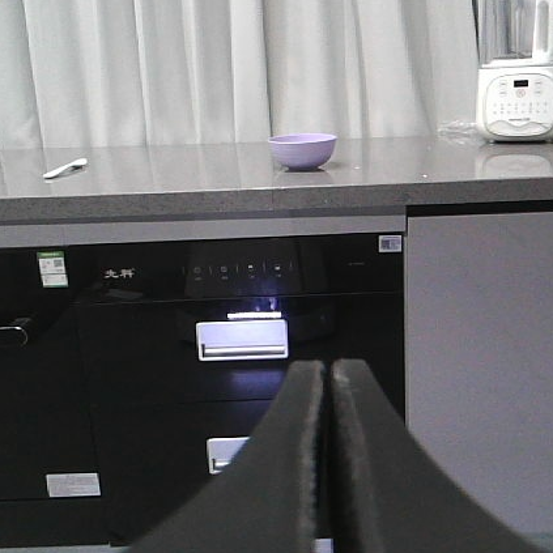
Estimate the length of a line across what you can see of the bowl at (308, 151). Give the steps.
True size ≈ 11.1 cm
Opposite edges: (272, 151), (332, 151)
Apparent size = 332 − 272 = 60 px
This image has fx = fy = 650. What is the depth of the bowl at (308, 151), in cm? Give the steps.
Distance = focal length × true size ÷ apparent size = 650 × 11.1 ÷ 60 = 120.2 cm
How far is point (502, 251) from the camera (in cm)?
111.4
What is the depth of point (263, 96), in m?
1.638
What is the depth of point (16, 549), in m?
1.295
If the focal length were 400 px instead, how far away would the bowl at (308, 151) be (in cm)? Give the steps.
Distance = focal length × true size ÷ apparent size = 400 × 11.1 ÷ 60 = 74.0 cm
